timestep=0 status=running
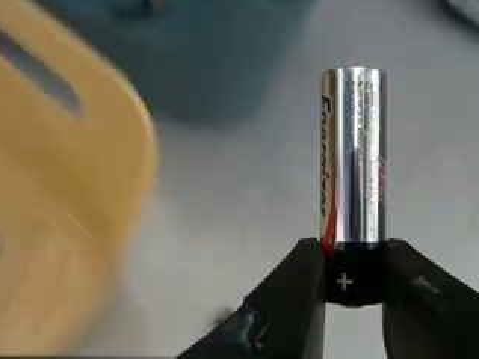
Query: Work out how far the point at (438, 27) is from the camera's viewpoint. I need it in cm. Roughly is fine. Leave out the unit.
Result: 45
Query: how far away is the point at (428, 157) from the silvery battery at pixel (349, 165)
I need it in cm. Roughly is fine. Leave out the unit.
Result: 28
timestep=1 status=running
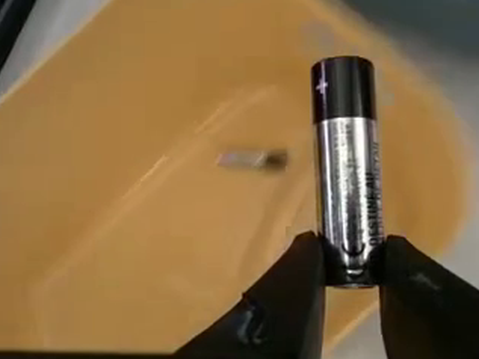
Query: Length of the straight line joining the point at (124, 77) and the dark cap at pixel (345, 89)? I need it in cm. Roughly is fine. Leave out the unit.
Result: 19
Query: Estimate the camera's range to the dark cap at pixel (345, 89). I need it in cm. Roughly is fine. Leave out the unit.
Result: 10
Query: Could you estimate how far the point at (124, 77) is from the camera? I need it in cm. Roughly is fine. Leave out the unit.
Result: 27
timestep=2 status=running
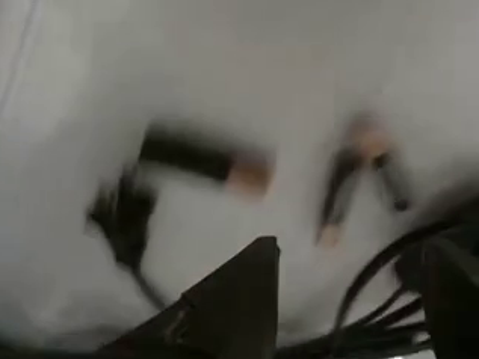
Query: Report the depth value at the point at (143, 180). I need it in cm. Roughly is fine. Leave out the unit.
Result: 21
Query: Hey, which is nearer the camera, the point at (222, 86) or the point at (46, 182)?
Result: point at (222, 86)
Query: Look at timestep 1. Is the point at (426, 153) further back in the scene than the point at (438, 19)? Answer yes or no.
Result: no
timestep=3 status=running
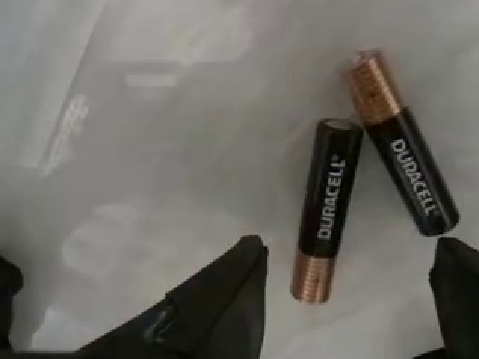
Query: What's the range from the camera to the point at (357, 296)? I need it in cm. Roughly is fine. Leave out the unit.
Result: 13
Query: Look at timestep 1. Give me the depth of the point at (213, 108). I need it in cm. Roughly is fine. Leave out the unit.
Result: 33
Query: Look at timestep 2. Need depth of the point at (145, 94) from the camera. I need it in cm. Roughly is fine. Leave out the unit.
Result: 19
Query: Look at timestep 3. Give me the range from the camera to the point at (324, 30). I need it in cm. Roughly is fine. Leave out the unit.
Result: 11
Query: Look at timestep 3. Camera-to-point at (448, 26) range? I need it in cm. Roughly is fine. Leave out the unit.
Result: 10
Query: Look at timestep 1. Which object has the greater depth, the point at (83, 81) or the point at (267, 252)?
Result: point at (267, 252)
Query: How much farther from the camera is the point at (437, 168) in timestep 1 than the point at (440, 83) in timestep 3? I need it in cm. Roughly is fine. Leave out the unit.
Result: 10
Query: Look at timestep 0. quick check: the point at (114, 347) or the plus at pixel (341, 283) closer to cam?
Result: plus at pixel (341, 283)
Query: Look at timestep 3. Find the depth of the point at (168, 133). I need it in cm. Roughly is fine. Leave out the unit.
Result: 12
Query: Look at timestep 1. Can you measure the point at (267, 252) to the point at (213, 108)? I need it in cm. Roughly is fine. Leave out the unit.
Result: 10
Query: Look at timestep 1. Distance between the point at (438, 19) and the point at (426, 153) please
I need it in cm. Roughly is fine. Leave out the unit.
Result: 11
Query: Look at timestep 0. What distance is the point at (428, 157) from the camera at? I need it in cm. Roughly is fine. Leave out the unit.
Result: 36
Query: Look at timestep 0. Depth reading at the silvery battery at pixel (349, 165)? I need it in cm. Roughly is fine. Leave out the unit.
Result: 11
